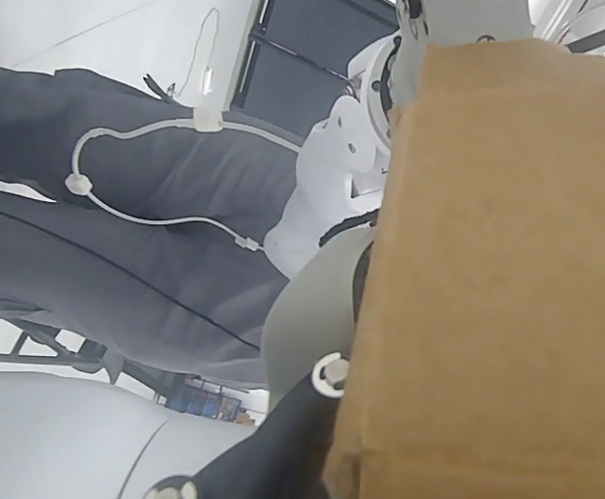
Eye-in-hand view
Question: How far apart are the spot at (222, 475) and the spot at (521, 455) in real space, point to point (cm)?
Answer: 4.7

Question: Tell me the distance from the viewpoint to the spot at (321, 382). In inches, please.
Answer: 3.3

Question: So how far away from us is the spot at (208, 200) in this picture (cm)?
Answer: 76.3

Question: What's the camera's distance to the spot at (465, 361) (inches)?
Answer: 2.4

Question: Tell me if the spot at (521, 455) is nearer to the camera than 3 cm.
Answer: no

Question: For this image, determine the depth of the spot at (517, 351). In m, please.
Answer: 0.061

